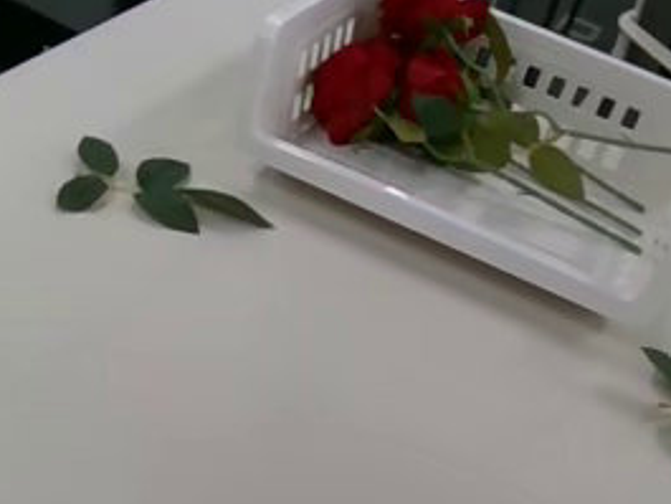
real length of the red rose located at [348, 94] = 9 cm
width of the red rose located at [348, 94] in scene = 6 cm
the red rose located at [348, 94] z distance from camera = 83 cm
